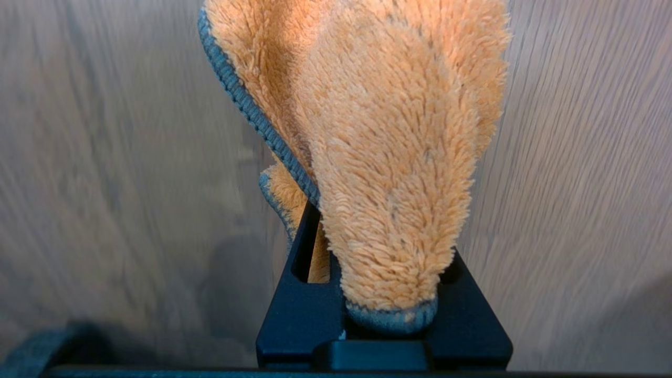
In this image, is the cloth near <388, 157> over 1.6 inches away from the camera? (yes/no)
Yes.
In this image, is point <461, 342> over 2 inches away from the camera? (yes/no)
Yes.
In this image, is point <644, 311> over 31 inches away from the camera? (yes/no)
No.
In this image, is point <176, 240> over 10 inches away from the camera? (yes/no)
Yes.
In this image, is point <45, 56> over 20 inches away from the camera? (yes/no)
No.
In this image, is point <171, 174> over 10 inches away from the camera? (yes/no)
Yes.
